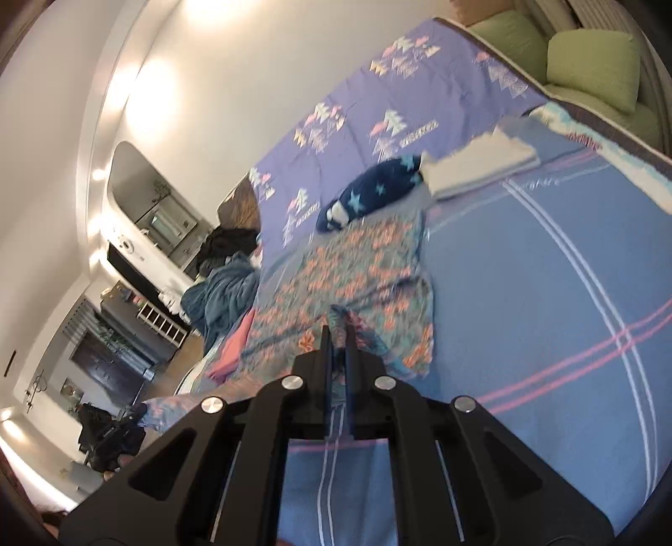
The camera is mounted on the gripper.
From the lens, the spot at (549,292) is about 0.195 m away.
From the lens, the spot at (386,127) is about 0.967 m away.
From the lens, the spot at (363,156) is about 1.004 m away.
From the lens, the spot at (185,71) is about 1.228 m away.
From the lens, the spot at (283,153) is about 1.415 m away.
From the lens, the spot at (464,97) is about 0.744 m away.
